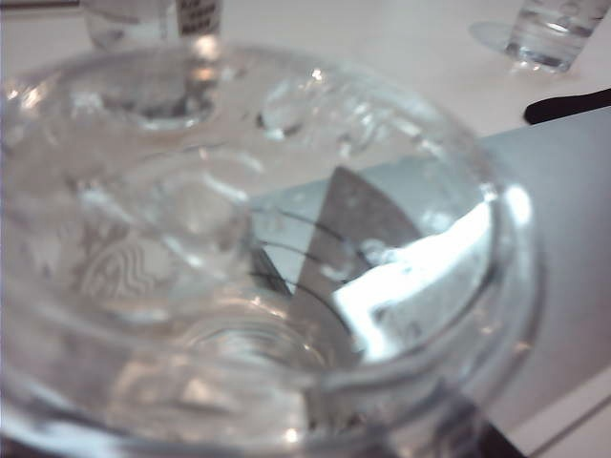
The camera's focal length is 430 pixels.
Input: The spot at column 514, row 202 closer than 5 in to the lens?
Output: no
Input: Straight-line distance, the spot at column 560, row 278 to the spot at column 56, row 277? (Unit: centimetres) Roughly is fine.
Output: 23 cm
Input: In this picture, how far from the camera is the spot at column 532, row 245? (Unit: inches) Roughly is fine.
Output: 9 in
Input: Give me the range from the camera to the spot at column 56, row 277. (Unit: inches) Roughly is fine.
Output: 8 in
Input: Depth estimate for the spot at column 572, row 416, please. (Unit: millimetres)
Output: 144 mm
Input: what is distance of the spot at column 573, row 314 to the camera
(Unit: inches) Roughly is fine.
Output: 7 in
